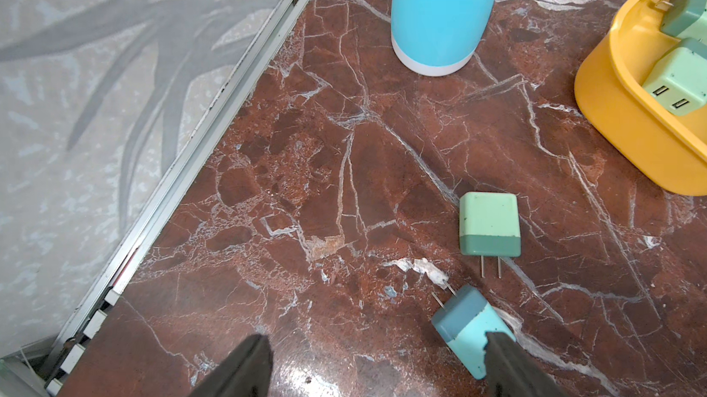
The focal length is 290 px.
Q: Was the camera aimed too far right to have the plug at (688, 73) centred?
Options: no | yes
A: no
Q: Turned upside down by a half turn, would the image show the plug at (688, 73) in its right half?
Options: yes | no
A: no
